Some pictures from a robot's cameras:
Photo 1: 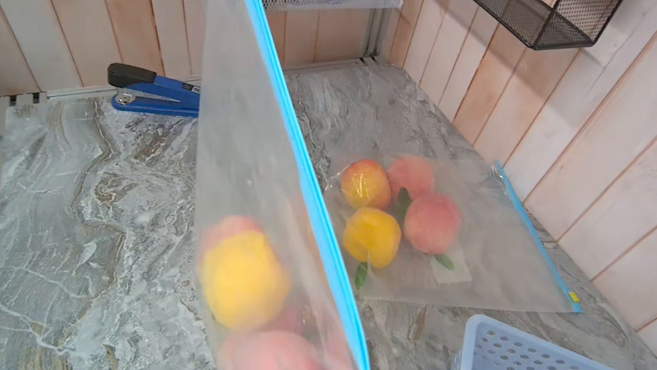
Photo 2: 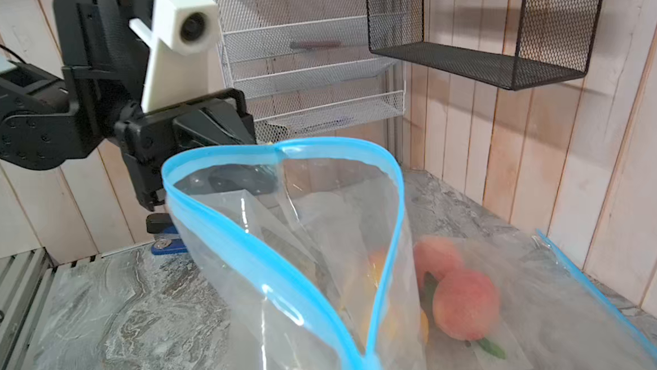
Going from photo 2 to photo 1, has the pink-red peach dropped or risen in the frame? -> risen
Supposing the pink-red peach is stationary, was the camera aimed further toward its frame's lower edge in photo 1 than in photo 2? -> yes
